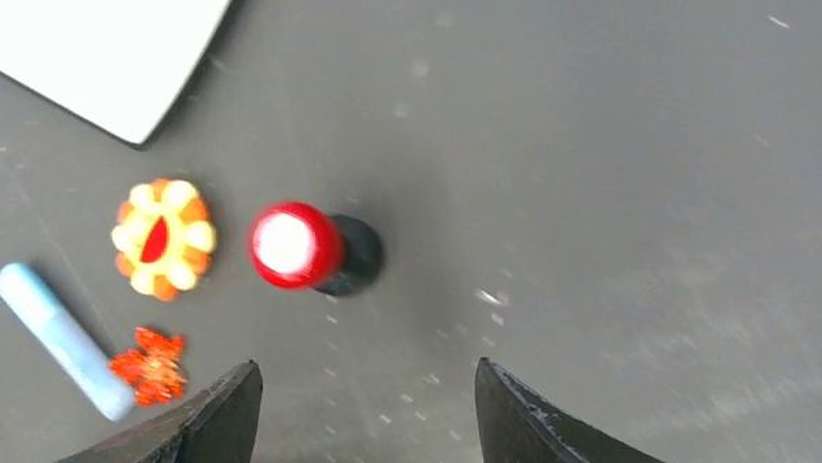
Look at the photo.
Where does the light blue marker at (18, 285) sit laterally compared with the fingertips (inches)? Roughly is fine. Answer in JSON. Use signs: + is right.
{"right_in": -8}

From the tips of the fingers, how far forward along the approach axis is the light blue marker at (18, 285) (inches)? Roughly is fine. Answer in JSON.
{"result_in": 5}

